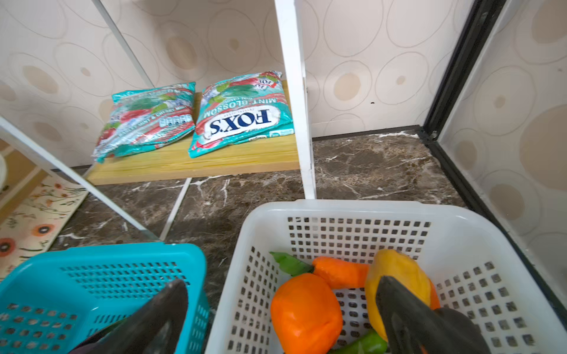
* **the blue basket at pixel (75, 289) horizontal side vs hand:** left
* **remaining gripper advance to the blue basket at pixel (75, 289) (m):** 0.123
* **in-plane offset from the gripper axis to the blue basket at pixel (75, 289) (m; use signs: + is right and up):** -0.292, -0.173
